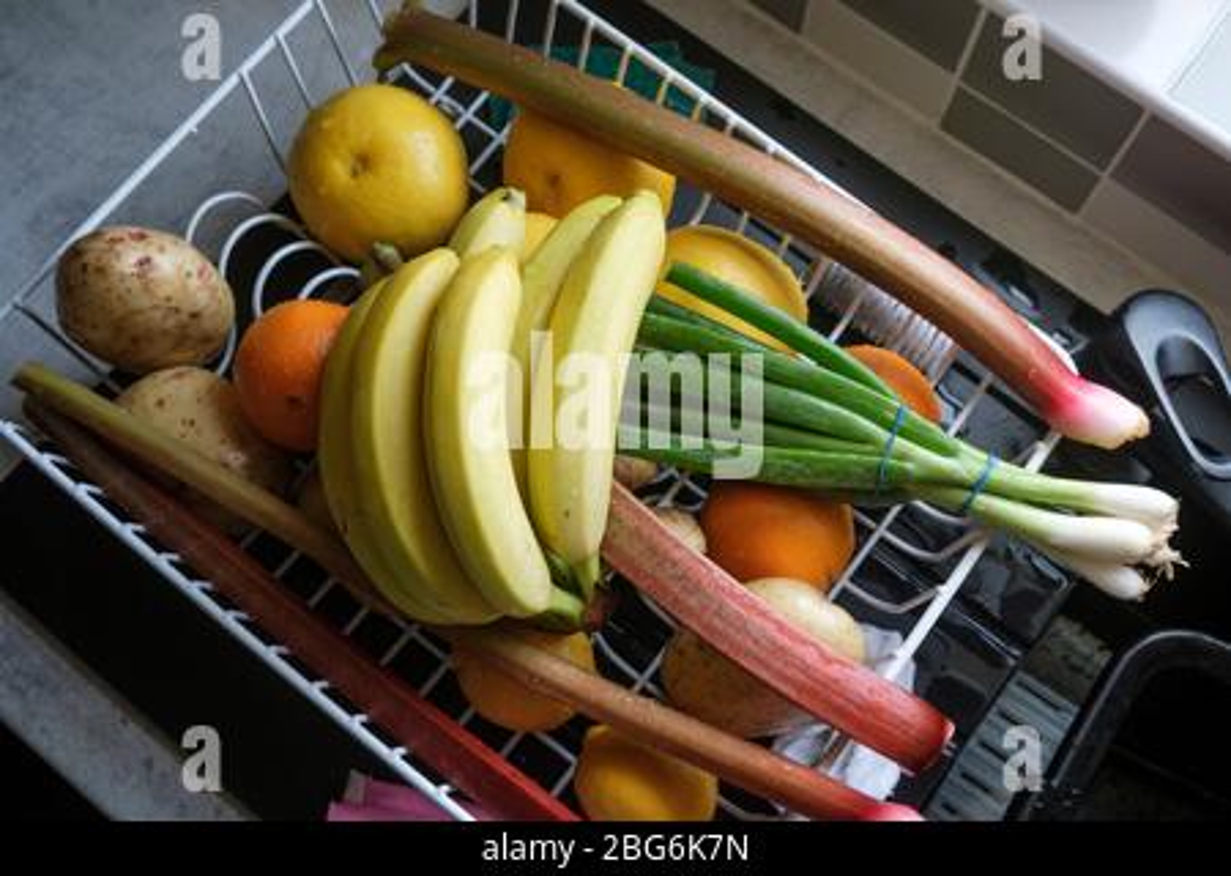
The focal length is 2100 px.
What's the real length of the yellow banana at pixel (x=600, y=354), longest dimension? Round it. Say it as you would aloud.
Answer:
Seventeen centimetres
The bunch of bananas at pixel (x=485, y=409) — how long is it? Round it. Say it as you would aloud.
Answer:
Twenty-one centimetres
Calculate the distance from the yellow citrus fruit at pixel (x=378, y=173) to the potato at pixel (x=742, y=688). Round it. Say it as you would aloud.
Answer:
Thirty-three centimetres
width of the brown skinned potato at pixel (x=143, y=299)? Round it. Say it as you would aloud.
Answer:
Seven centimetres
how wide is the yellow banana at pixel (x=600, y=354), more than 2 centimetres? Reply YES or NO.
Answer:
YES
